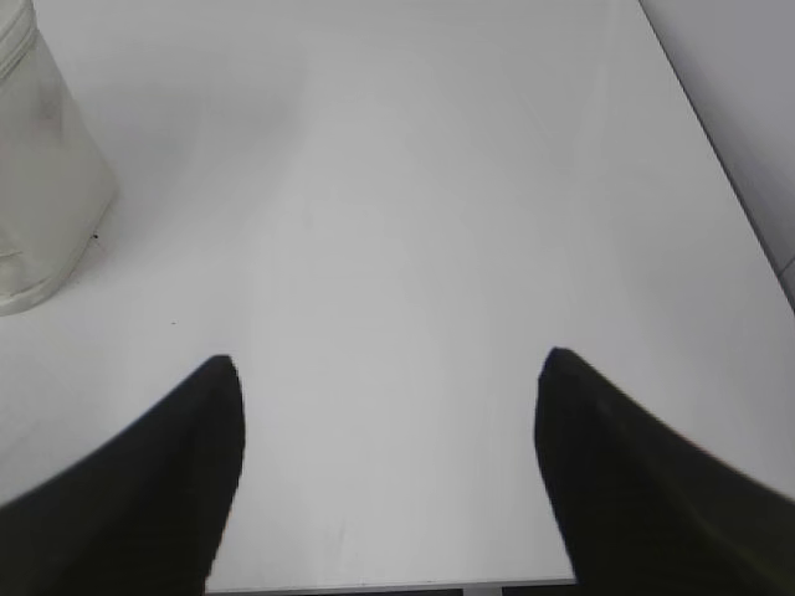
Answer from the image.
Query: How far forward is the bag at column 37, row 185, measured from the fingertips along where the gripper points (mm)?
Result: About 218 millimeters.
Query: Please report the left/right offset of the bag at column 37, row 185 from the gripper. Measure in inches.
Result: Looks like 7.2 inches left.
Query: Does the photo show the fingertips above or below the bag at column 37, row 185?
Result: In the photo, the fingertips are below the bag at column 37, row 185.
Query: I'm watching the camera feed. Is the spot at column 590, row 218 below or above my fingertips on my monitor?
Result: The spot at column 590, row 218 appears above the fingertips in the picture.
